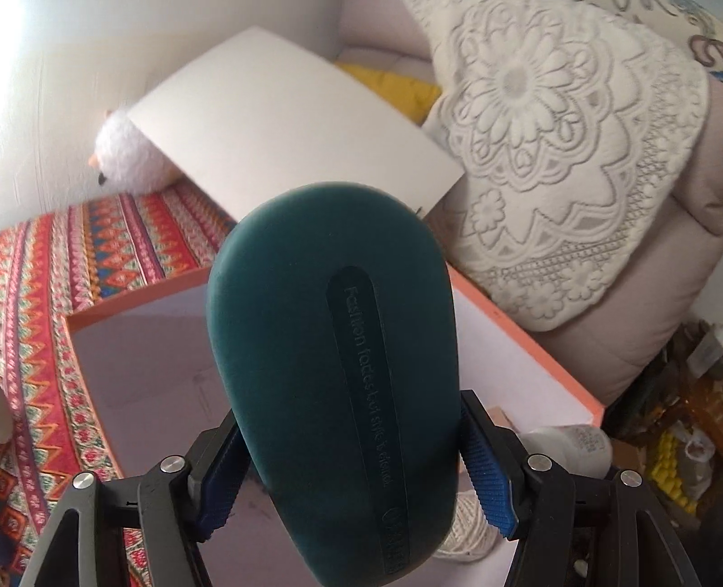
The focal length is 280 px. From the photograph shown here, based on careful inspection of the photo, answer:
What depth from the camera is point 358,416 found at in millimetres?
80

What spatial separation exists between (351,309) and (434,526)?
0.096 meters

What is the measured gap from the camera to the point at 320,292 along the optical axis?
0.074m

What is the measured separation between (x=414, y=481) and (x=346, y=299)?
6.7 centimetres

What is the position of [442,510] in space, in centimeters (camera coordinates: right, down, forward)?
(3.4, 8.3, 8.9)

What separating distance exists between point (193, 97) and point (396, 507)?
0.459 meters

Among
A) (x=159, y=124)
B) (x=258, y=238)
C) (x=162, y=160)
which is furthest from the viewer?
(x=162, y=160)

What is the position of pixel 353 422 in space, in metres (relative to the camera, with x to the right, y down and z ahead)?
(-0.001, 0.035, 0.080)

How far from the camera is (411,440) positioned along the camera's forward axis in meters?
0.084

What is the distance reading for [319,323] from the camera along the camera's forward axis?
75mm

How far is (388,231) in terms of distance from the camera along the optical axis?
78 millimetres

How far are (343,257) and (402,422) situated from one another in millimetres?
52

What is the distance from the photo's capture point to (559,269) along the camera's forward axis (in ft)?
1.189

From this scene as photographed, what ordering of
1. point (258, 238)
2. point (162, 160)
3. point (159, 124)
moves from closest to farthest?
point (258, 238) → point (159, 124) → point (162, 160)

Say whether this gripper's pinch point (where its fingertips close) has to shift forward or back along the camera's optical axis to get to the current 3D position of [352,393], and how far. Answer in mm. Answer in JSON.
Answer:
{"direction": "back", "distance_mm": 52}

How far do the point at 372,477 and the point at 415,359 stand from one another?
42 mm

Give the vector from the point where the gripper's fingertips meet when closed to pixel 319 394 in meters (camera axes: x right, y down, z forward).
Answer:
(-0.010, -0.009, -0.053)

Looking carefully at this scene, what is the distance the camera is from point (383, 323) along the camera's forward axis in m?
0.079

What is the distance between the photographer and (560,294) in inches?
14.66

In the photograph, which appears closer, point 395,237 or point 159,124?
point 395,237

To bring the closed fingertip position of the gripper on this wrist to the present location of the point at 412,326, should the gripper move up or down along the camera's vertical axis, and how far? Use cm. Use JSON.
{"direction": "up", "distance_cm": 2.8}

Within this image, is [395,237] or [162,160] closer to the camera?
[395,237]

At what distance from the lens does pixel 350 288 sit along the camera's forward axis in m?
0.075

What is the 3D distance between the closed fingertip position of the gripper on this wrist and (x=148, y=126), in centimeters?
41.5

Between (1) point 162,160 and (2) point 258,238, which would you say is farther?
(1) point 162,160

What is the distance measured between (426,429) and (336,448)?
2.9cm

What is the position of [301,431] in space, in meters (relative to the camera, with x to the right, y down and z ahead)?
(-0.016, 0.038, 0.077)
